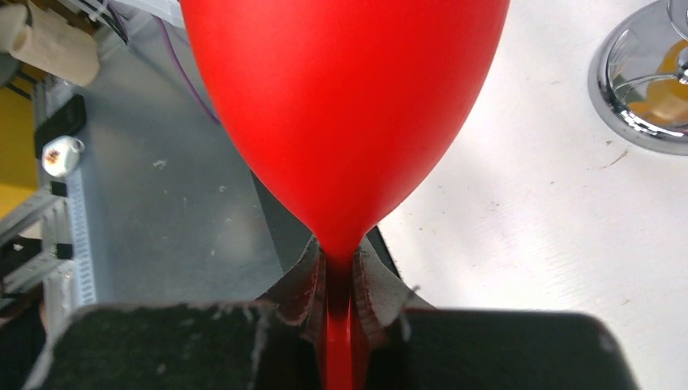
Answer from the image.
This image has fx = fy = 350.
[request] Relative to the camera, is the spot at (402, 49) farther off than the spot at (543, 24)?
[reply] No.
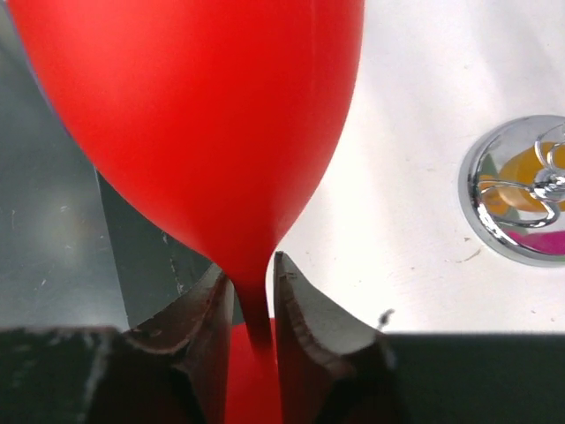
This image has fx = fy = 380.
[request] Relative to the camera, is the spot at (116, 173) farther off than the spot at (378, 132)?
[reply] No.
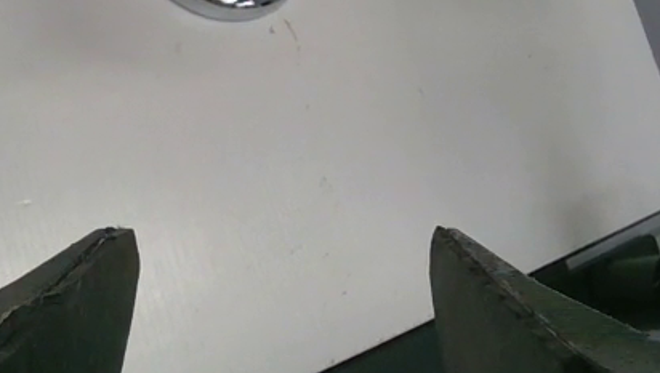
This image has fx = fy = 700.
[request] Relative to the camera, is the spot at (524, 237) farther off than the spot at (77, 160)?
[reply] Yes.
